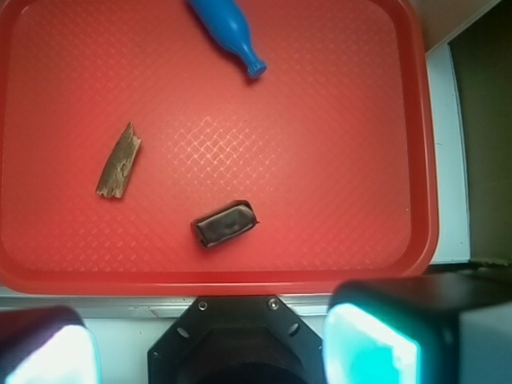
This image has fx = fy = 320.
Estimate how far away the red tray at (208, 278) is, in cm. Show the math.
Physical span ≈ 23.3 cm
Edge pixels: (206, 33), (206, 294)
Span in the image = 294 - 33 = 261 px
Depth = focal length × physical span / span in the image = 320 × 23.3 / 261 = 28.6 cm
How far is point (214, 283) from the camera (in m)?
0.264
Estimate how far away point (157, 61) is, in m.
0.285
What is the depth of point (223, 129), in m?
0.283
